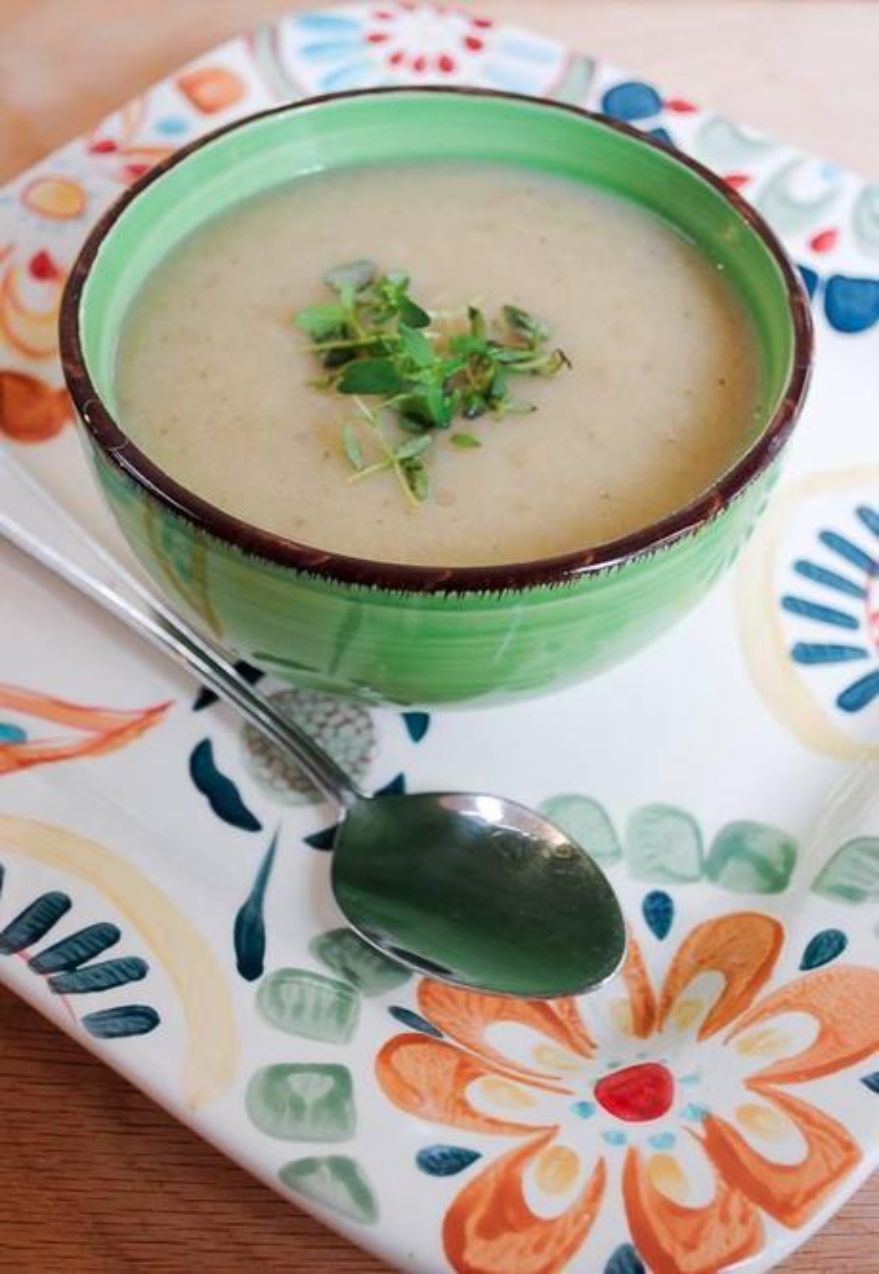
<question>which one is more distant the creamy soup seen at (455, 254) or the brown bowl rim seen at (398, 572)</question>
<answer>creamy soup</answer>
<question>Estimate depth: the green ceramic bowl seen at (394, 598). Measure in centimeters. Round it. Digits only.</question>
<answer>41</answer>
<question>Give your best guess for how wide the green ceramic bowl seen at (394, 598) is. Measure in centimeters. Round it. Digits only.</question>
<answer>13</answer>
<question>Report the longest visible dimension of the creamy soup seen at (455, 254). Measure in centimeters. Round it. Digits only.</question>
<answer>13</answer>
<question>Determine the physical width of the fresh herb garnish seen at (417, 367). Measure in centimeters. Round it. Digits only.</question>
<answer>5</answer>
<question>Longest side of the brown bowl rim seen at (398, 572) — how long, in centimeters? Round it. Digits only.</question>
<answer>13</answer>
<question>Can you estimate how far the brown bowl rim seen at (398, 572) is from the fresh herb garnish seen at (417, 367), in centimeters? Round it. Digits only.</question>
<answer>7</answer>
